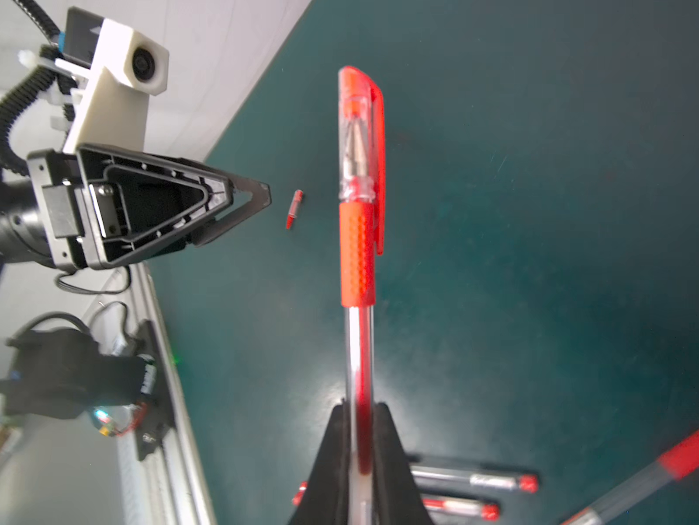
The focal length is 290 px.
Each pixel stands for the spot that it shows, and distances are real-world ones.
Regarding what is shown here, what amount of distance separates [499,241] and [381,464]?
0.227m

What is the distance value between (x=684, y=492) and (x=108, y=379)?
1.769 feet

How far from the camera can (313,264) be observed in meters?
0.354

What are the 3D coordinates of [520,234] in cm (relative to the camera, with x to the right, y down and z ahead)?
(14.3, -2.2, 24.2)

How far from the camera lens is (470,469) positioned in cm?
21.0

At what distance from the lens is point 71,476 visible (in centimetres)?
48.9

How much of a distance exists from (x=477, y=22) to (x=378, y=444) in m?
0.429

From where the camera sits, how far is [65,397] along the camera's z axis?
0.350 m

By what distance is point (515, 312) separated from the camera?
226 millimetres

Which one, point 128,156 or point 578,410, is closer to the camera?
point 128,156

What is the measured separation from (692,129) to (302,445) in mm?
392

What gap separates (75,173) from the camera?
0.183 m

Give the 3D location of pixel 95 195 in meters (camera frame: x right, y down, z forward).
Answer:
(-0.141, -0.035, 0.166)

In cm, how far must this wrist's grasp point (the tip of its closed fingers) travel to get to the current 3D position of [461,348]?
16.9

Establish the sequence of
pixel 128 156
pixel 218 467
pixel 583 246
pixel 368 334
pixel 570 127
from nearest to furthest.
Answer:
pixel 368 334 → pixel 128 156 → pixel 583 246 → pixel 570 127 → pixel 218 467

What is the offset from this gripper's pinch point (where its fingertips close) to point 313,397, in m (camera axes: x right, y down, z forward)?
(-0.038, 0.076, 0.200)

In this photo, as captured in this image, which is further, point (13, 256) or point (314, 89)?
point (314, 89)

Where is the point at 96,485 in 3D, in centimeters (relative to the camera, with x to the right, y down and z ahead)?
(-37.0, 30.4, 44.4)

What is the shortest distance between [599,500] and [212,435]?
1.183ft

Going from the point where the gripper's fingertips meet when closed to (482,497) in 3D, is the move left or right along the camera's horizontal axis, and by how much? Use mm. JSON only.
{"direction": "right", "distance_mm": 89}

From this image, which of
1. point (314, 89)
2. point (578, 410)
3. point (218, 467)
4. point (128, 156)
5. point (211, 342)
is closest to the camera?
point (128, 156)

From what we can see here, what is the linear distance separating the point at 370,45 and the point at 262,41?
0.957 ft

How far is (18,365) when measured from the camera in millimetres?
327

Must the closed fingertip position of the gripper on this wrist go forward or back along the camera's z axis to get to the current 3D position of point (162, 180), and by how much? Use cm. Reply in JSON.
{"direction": "forward", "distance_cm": 8.7}

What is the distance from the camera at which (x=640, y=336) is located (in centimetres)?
18.5

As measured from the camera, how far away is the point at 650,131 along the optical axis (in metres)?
0.216

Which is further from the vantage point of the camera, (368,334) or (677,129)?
(677,129)
